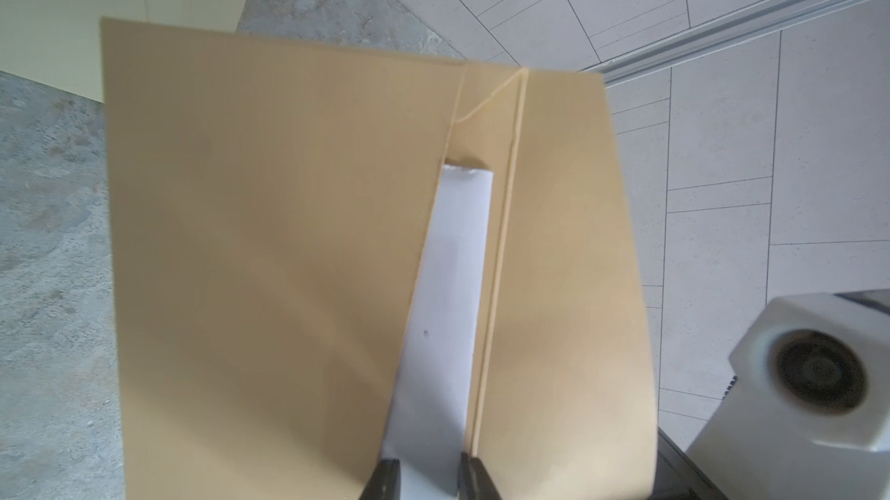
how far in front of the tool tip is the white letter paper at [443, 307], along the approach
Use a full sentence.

Measured along the approach axis, the fingertips are short of the white letter paper at [443, 307] by 12 mm.

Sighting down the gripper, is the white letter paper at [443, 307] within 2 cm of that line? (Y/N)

N

